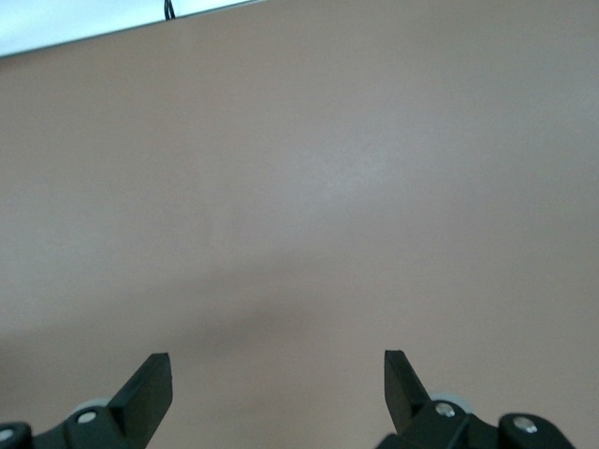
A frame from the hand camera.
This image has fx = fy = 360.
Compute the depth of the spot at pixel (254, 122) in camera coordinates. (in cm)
59.9 cm
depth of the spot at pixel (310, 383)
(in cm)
61.9 cm
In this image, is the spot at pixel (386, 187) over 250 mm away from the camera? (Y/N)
Y
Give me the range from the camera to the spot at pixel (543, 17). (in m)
0.585 m
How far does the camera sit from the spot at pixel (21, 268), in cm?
61.7 cm
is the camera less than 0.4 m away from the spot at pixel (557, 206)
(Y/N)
N
